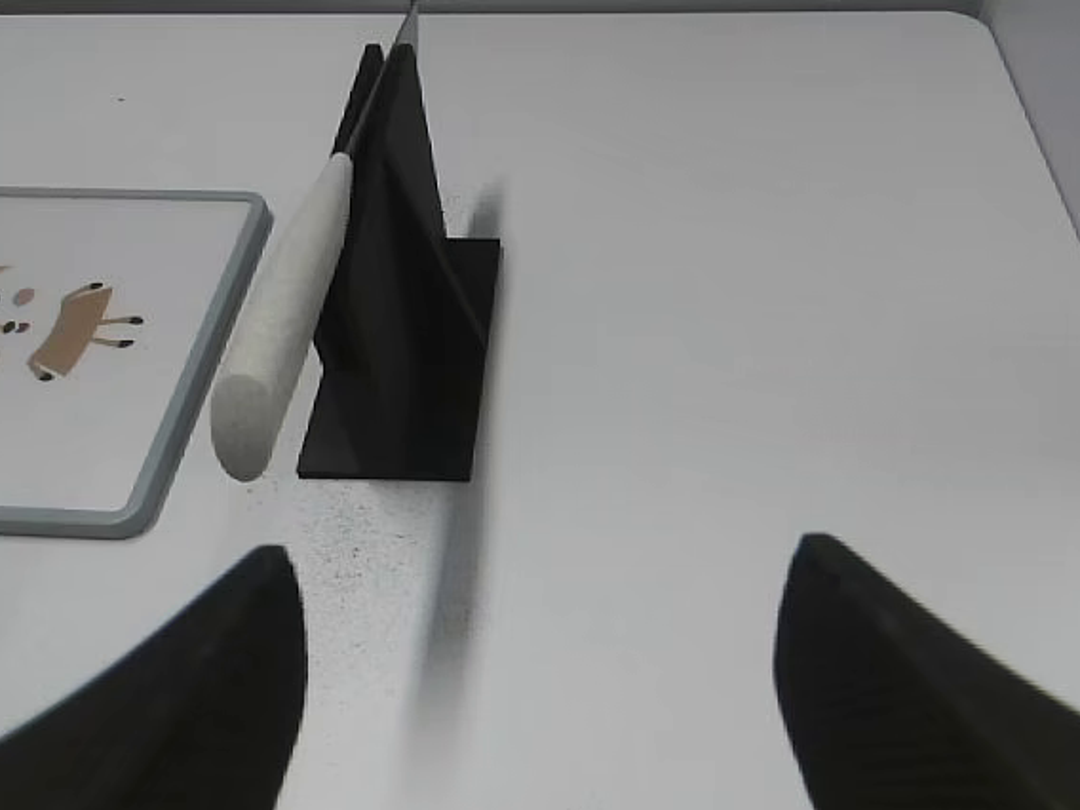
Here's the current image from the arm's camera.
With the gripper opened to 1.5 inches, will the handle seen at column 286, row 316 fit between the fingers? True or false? true
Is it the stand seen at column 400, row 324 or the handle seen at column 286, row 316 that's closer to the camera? handle
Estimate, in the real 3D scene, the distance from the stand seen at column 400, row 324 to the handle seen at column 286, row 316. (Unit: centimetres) 12.1
